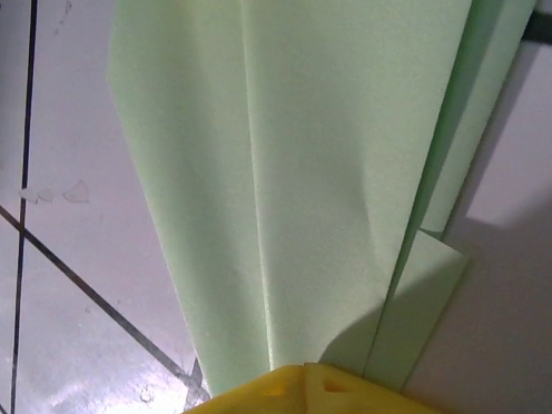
the spot at pixel column 288, row 38 distance from lens (cm) ... 7.9
the spot at pixel column 91, row 84 to the spot at pixel column 391, row 291 straight line (cm) ... 10.4
more distant: the spot at pixel column 167, row 8 or the spot at pixel column 91, row 84 ... spot at pixel column 91, row 84
lens-to-spot at pixel column 391, row 291 distance (cm) ... 7.6
nearest to cam (the spot at pixel column 472, row 319|the spot at pixel column 11, row 381) ... spot at pixel column 472, row 319
line length the spot at pixel column 11, row 381 to the spot at pixel column 498, row 35 (cm) ... 22.6
the spot at pixel column 167, row 8 to the spot at pixel column 288, row 38 dist (cm) ... 3.8
